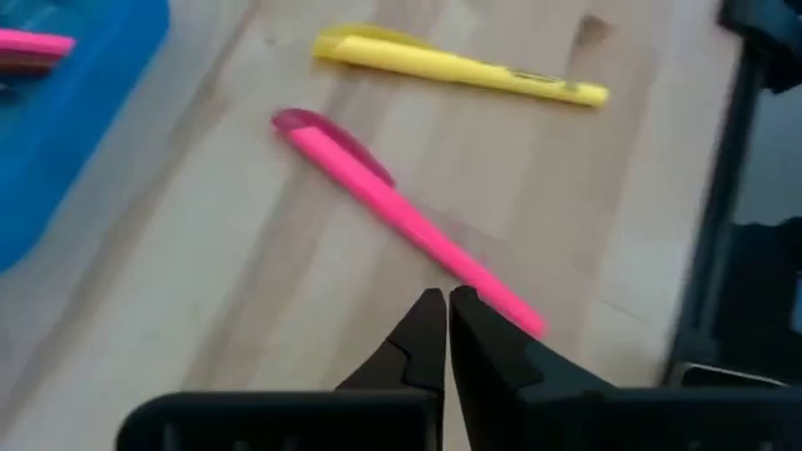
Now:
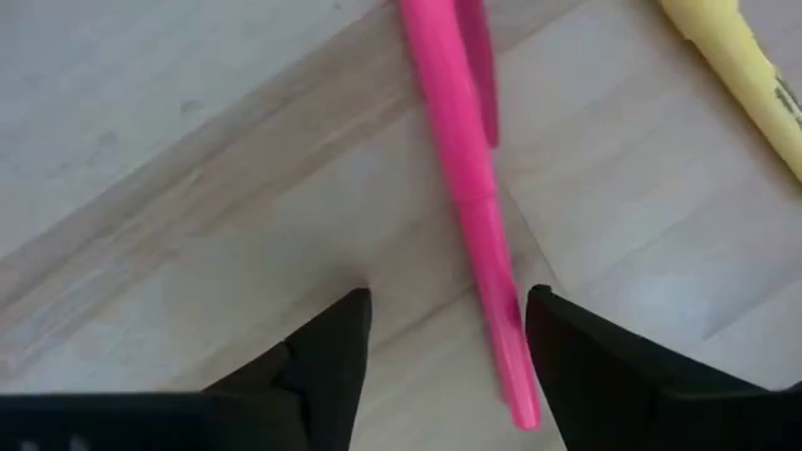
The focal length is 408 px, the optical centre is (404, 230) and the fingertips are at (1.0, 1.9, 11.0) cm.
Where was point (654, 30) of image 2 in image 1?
[434, 89]
